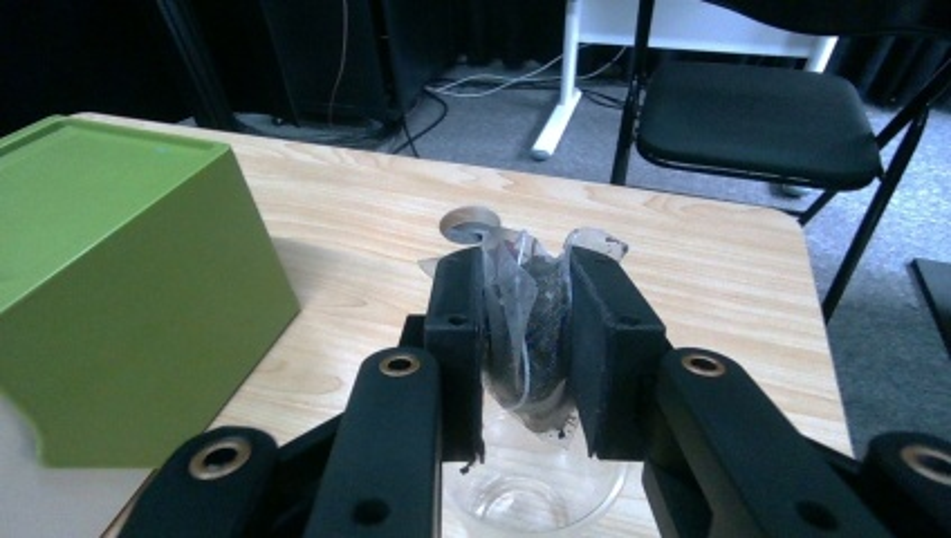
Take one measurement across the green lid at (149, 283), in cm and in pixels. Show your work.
True span ≈ 17.8 cm
Edges: (149, 131), (149, 467)
Span in the image = 467 - 131 = 336 px
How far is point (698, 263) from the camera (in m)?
0.352
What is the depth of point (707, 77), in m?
0.974
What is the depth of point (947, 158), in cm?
151.7
